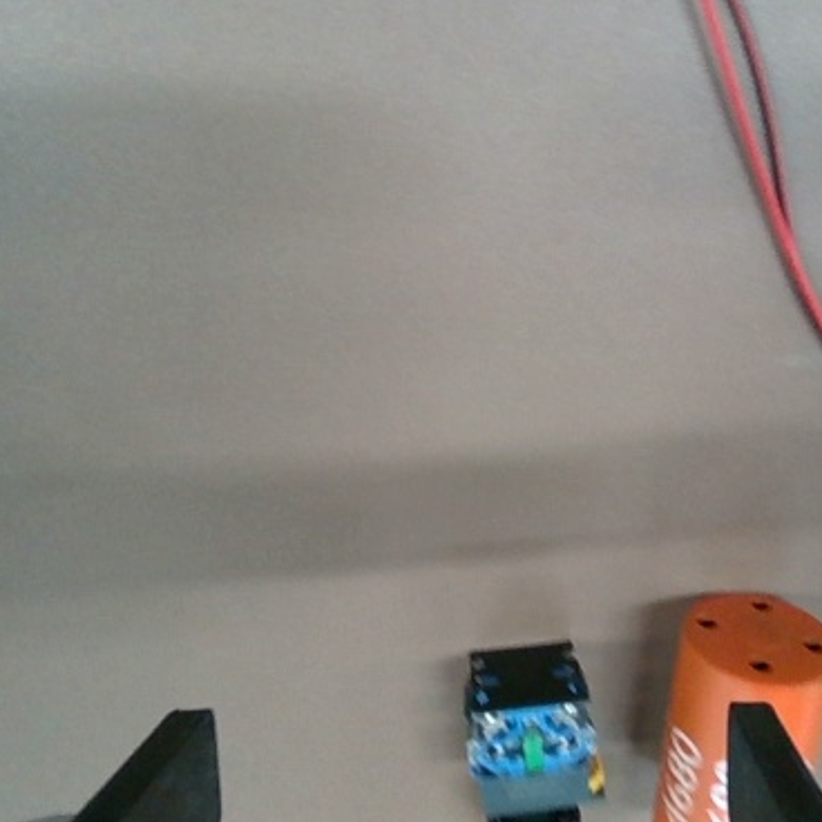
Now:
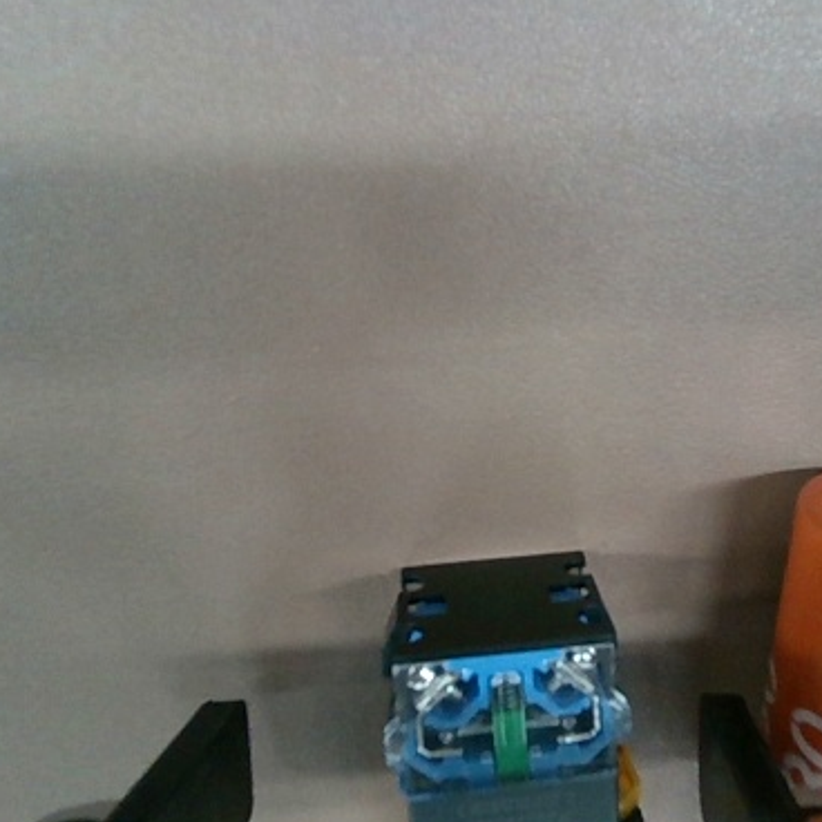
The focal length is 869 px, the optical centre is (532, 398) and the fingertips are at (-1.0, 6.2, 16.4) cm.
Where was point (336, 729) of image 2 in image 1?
[431, 735]
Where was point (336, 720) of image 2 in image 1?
[431, 730]
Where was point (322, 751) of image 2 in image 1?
[423, 747]
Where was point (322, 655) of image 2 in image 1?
[423, 697]
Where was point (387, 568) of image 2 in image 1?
[461, 651]
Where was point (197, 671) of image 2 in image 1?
[354, 703]
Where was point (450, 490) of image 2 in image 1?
[497, 611]
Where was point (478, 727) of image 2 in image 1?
[516, 745]
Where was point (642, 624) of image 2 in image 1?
[602, 681]
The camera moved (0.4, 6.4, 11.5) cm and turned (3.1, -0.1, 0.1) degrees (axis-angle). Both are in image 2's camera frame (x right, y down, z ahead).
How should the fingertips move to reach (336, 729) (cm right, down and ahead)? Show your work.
Match in image 1: (431, 735)
Lens distortion: small
Without the rotation = (431, 735) rotated by (-3.1, 0.1, -0.1) degrees = (431, 790)
Shift in x = 431 − 336 = 95 px
Pixels from centre = 431 − 532 = -101 px
Depth = (focal length × move right − pixels from centre × move ahead) / shift = (869 × 0.4 − (-101) × 11.5) / 95 = (347.6 − (-1161.5)) / 95 = 1509.1 / 95 = 15.9 cm
Right of the camera = (x − centre x) × depth / focal length = (336 − 532) × 15.9 / 869 = -3.6 cm
Down from the camera = (y − centre y) × depth / focal length = (729 − 398) × 15.9 / 869 = 6.1 cm
Offset = (right, down, depth) − fingertips = (-3.6, 6.1, 15.9) − (-1.0, 6.2, 16.4) = (-2.6, -0.1, -0.5) cm
If I closed now, would that point be between the fingertips? maybe
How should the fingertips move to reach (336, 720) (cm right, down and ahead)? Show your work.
Match in image 1: (431, 730)
Lens distortion: small
Without the rotation = (431, 730) rotated by (-3.1, 0.1, -0.1) degrees = (431, 785)
Shift in x = 431 − 336 = 95 px
Pixels from centre = 431 − 532 = -101 px
Depth = (focal length × move right − pixels from centre × move ahead) / shift = (869 × 0.4 − (-101) × 11.5) / 95 = (347.6 − (-1161.5)) / 95 = 1509.1 / 95 = 15.9 cm
Right of the camera = (x − centre x) × depth / focal length = (336 − 532) × 15.9 / 869 = -3.6 cm
Down from the camera = (y − centre y) × depth / focal length = (720 − 398) × 15.9 / 869 = 5.9 cm
Offset = (right, down, depth) − fingertips = (-3.6, 5.9, 15.9) − (-1.0, 6.2, 16.4) = (-2.6, -0.3, -0.5) cm
If I closed now, would that point be between the fingertips? maybe
